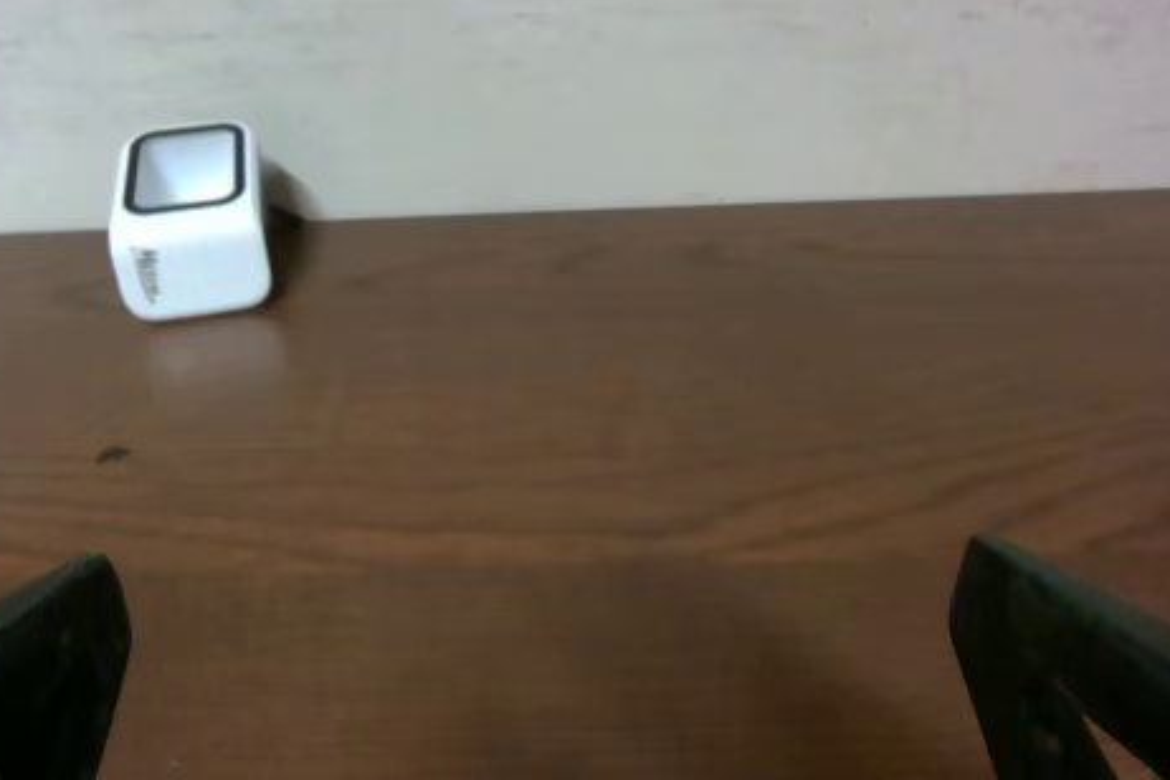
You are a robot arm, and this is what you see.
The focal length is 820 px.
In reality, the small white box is 0.08 metres wide.
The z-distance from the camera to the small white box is 0.47 metres.
